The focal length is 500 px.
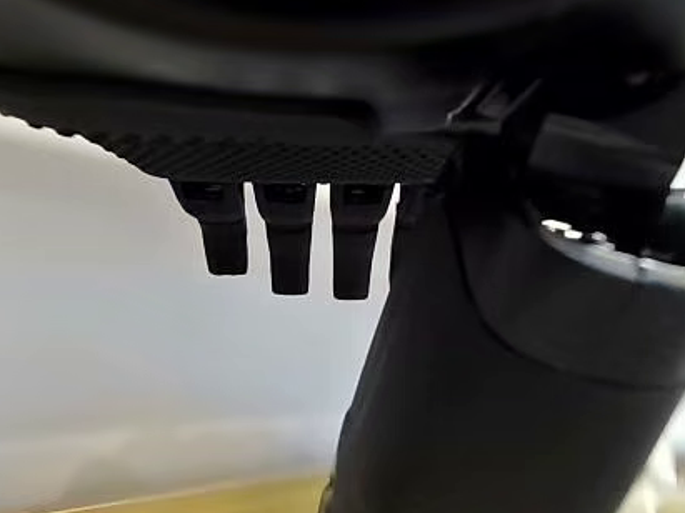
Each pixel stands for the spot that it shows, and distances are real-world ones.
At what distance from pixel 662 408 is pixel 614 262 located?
0.022 metres

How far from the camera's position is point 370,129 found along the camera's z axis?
65mm

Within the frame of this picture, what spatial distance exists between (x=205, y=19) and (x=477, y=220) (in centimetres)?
3.5

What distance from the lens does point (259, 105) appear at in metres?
0.063

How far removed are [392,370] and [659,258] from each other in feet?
0.112

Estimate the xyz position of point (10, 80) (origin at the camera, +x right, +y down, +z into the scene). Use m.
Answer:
(-0.038, -0.020, 0.058)

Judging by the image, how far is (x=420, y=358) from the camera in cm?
6.4

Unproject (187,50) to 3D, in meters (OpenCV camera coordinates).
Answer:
(-0.016, -0.022, 0.054)

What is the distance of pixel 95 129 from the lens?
6.6 cm

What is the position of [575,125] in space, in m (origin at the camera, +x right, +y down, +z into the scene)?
(0.023, -0.013, 0.052)

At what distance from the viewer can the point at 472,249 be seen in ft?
0.185

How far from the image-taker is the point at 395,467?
7.0cm

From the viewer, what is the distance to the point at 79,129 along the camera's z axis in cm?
6.6

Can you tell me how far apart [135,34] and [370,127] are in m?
0.028

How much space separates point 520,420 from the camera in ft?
0.200

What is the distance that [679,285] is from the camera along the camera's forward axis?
53 millimetres

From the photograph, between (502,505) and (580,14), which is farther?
(502,505)

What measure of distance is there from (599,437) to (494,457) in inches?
0.50
